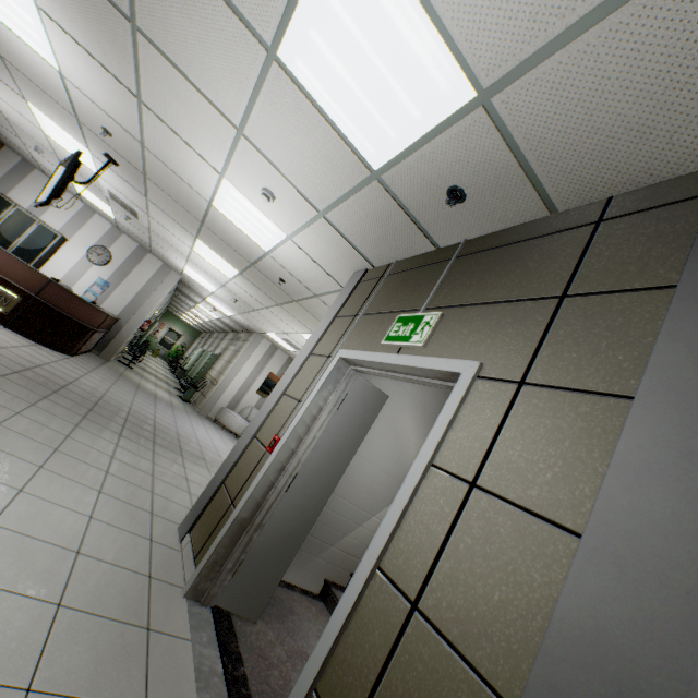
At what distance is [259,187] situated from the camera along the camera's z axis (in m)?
3.77

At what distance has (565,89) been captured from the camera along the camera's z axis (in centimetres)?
157

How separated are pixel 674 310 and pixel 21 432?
4.80 m

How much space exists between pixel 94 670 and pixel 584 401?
2.47 metres

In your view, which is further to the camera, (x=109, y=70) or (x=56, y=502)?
(x=109, y=70)

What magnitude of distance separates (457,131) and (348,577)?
450 cm

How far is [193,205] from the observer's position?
208 inches

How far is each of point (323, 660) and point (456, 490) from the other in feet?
2.81

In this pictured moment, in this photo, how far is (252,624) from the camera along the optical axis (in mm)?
2678

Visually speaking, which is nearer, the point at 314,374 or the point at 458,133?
the point at 458,133

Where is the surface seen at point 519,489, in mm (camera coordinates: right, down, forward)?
(629, 516, 1286)

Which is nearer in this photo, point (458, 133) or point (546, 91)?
point (546, 91)

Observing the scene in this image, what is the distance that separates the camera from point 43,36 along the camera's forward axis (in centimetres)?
359

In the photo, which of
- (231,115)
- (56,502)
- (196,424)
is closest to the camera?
(56,502)

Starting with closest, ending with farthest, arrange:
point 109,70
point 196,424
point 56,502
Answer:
point 56,502 → point 109,70 → point 196,424

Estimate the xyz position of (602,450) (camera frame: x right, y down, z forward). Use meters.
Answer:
(0.85, 0.34, 1.16)

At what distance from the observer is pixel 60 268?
9586 millimetres

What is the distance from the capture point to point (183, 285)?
12.3 m

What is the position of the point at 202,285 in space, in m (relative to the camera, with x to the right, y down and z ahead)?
(-4.36, -1.90, 10.38)

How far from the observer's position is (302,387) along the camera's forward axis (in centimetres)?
332

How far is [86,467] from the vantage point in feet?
11.2

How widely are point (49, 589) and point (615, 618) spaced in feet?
8.46

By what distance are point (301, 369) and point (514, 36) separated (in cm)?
290
